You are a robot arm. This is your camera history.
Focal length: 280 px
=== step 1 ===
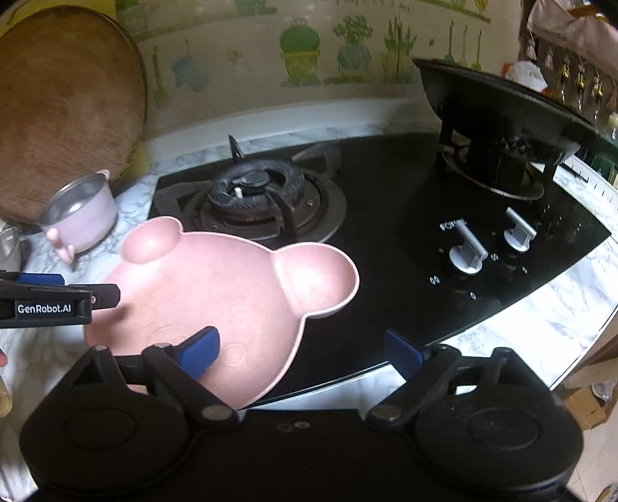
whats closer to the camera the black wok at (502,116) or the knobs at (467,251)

The knobs, by the look of it.

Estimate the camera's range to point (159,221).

Roughly 28.4 cm.

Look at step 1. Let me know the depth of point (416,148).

Point (416,148) sits about 47.1 cm away.

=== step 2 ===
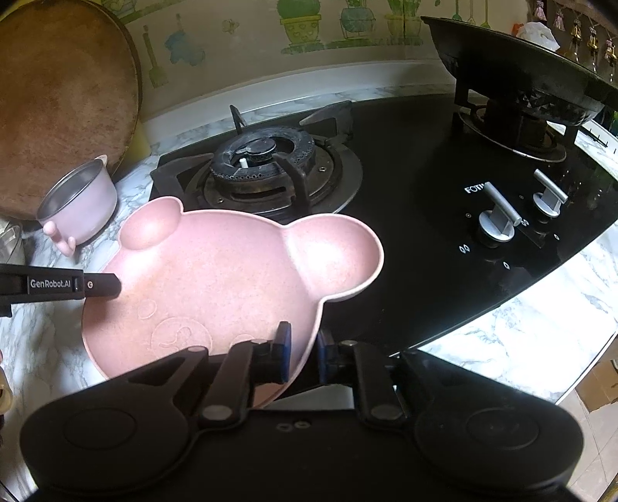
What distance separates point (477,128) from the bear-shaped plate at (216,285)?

Best guess: 42.4 cm.

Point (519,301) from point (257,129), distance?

It comes to 32.4 cm.

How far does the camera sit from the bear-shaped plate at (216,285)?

Around 20.0 cm.

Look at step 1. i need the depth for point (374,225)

Point (374,225) sits about 31.1 cm away.

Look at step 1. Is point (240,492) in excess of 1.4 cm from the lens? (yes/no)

Yes

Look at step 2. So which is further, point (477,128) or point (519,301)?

I think point (477,128).

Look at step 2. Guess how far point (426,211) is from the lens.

Roughly 24.9 cm from the viewpoint.

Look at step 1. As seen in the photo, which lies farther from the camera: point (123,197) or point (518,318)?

Point (123,197) is the farther one.

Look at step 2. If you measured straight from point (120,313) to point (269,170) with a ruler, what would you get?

approx 17.7 cm

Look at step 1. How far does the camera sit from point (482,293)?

I'd say 23.4 cm.

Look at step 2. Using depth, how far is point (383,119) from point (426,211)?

I get 22.0 cm.

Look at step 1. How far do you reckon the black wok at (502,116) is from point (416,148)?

Around 20.7 cm.

